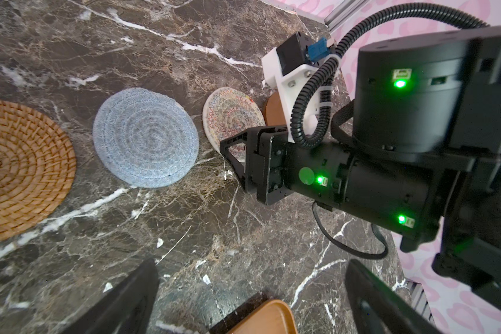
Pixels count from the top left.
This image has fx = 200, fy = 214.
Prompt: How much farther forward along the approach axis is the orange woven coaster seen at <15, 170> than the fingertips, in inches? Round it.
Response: 3 in or so.

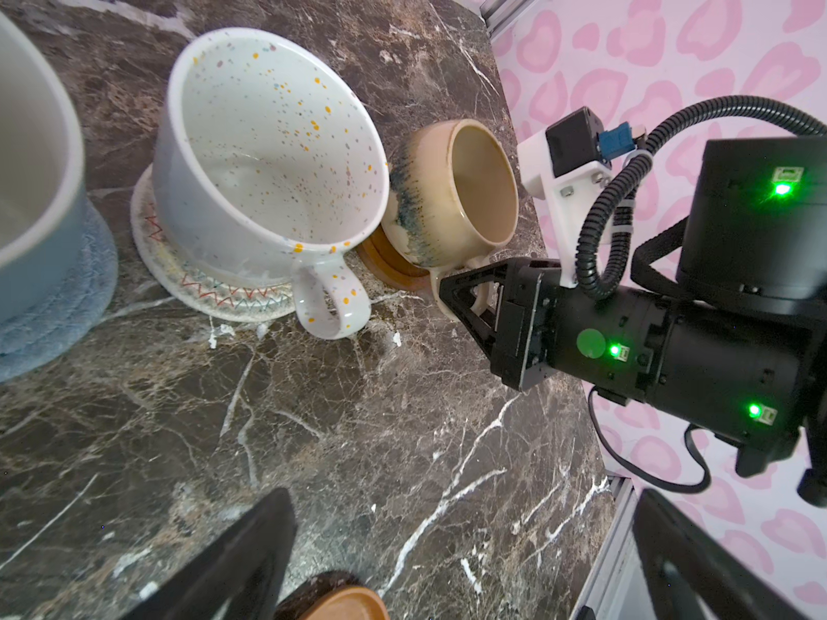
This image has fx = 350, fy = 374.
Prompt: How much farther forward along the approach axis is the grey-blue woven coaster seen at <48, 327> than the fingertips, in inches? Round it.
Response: 3 in or so.

